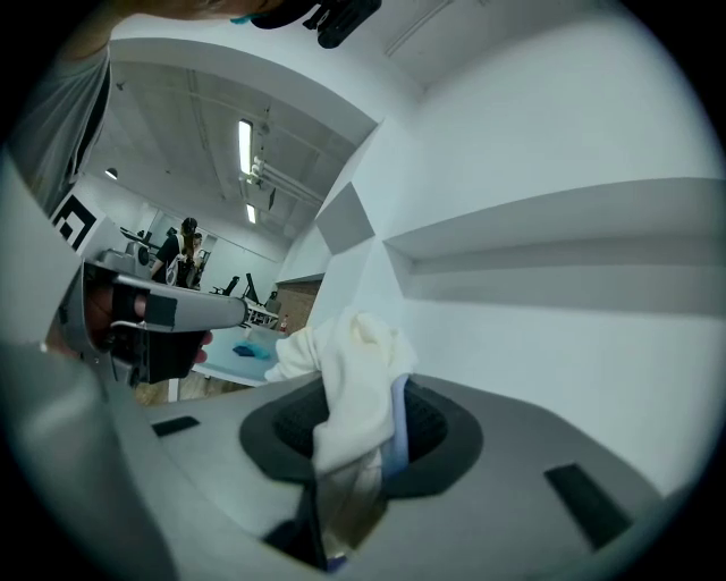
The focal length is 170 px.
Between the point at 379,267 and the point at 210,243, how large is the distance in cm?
636.7

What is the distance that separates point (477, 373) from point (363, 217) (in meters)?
0.547

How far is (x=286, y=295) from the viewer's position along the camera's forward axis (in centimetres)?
295.6

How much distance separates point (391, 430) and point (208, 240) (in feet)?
22.089

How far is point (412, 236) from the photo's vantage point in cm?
47.0

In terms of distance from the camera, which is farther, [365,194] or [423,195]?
[365,194]

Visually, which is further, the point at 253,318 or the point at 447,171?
the point at 253,318

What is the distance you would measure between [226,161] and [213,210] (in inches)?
107.79

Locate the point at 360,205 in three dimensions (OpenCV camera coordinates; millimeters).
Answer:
(-3, -271, 532)

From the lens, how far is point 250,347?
0.945 meters

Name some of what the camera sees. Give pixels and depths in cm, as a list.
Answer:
- cream cloth (355, 386): 8.4 cm

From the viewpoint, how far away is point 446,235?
1.331 feet

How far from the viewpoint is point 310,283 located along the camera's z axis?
6.048 feet

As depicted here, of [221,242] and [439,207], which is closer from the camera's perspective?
[439,207]

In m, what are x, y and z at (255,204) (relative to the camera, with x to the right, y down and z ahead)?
(-2.413, -1.908, 3.338)

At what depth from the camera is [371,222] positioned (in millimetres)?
537

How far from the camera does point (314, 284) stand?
5.485ft

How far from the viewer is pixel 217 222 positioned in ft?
14.508
